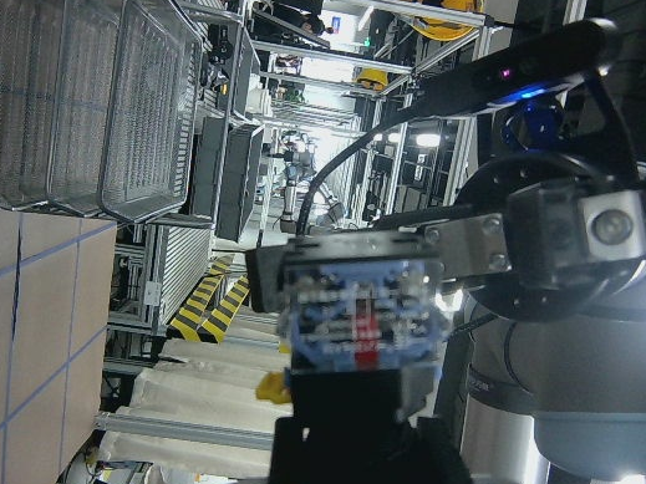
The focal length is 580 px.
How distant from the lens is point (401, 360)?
0.406ft

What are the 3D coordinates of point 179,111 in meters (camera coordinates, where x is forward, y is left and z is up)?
(0.929, 0.231, 0.211)

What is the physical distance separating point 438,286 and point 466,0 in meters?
2.00

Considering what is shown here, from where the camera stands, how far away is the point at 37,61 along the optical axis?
70.8 cm

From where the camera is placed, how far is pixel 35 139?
724 mm

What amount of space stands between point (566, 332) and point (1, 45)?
653 mm

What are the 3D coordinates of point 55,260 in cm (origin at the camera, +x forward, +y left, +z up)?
(95.2, 44.5, -3.1)

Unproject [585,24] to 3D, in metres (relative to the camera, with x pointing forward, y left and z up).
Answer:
(0.226, -0.102, 0.085)

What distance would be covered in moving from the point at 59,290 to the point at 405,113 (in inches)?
35.08

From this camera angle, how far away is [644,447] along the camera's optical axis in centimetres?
33.5

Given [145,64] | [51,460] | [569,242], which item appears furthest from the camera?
[51,460]

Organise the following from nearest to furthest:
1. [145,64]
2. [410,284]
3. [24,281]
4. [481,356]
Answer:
[410,284]
[481,356]
[145,64]
[24,281]

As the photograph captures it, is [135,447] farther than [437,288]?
Yes

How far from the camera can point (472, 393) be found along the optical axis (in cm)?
47.3

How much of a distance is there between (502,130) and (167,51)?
652mm

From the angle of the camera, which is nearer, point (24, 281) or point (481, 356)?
point (481, 356)

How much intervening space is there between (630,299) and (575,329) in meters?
0.04

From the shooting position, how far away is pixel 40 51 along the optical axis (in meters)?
0.71

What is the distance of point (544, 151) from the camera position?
225 mm

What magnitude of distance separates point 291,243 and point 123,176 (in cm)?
62.3

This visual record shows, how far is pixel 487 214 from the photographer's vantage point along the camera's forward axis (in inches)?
8.80

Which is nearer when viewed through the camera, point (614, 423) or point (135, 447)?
point (614, 423)

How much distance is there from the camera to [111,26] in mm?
729
